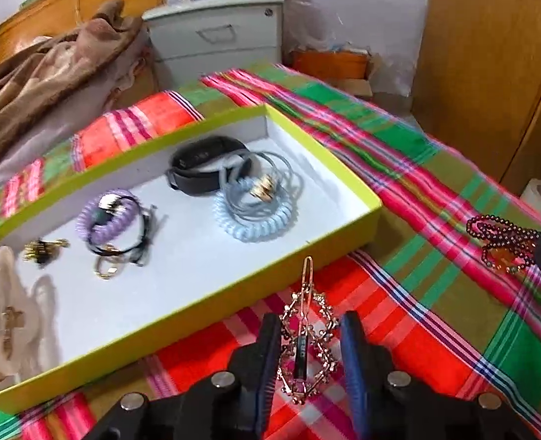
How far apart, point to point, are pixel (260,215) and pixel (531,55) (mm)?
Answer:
Estimated: 775 mm.
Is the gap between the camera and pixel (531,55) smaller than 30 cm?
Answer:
No.
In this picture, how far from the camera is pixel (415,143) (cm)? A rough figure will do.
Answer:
Around 26 cm.
